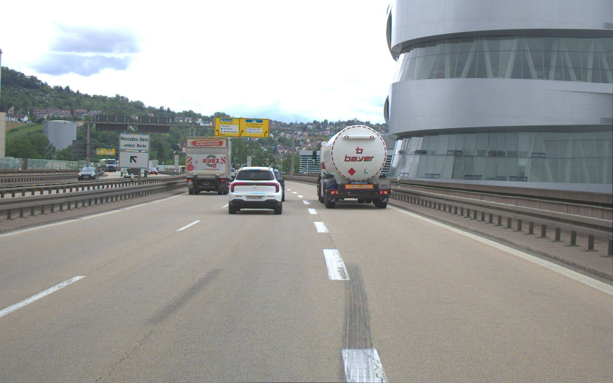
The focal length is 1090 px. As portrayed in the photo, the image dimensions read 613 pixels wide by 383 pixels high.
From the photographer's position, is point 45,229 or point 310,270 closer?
point 310,270

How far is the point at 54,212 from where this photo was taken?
112 ft

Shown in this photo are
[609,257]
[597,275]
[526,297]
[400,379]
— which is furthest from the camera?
[609,257]

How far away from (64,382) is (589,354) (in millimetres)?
4435

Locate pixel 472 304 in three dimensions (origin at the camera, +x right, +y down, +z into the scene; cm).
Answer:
(198, 137, 1293)

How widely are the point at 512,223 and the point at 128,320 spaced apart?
19495mm

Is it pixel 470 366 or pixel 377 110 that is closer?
pixel 470 366

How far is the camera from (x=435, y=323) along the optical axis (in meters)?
11.2

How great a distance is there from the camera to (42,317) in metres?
11.3

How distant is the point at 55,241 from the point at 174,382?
16.0 m

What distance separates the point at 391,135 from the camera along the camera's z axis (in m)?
43.2

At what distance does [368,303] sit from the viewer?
12.9 metres

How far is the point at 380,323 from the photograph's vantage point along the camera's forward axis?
1119cm

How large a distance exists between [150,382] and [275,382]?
0.91 m

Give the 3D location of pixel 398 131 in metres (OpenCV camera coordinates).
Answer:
(3.72, -2.20, 43.32)

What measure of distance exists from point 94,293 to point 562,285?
6317 mm

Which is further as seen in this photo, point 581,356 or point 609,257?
point 609,257

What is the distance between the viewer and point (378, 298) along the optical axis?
1339cm

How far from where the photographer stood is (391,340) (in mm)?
10063

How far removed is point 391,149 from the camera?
1701 inches

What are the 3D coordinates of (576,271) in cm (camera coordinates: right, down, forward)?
(425, 131, 1705)

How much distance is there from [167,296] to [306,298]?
5.50ft

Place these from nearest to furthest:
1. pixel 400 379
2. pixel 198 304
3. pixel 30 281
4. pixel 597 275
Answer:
pixel 400 379
pixel 198 304
pixel 30 281
pixel 597 275
